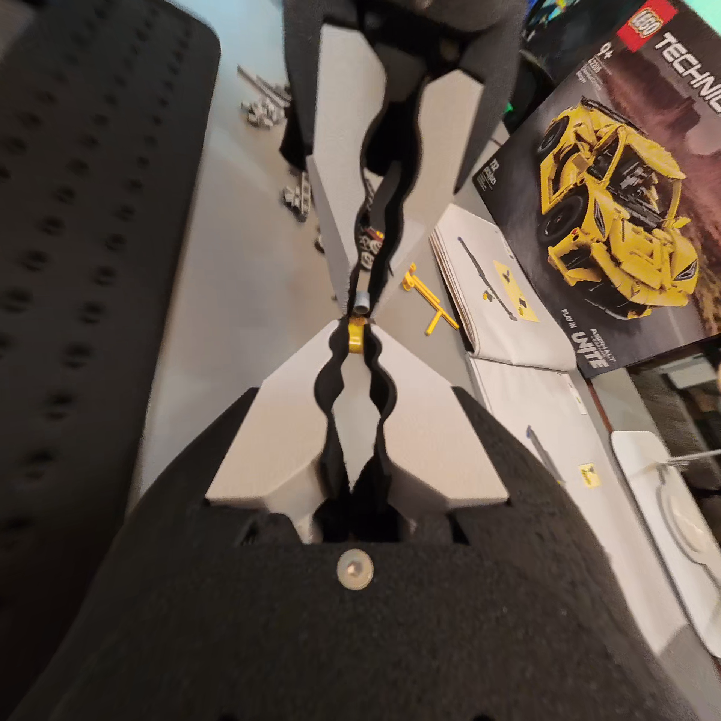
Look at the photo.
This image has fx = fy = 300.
| farther from viewpoint the surface at 715,462 vs the surface at 18,315 | The surface at 715,462 |
| distance camera to the surface at 365,494 | 186 mm |
| range delta the surface at 513,247 minus the surface at 39,141 | 326 mm |
| estimated depth of the surface at 380,697 | 38 mm |
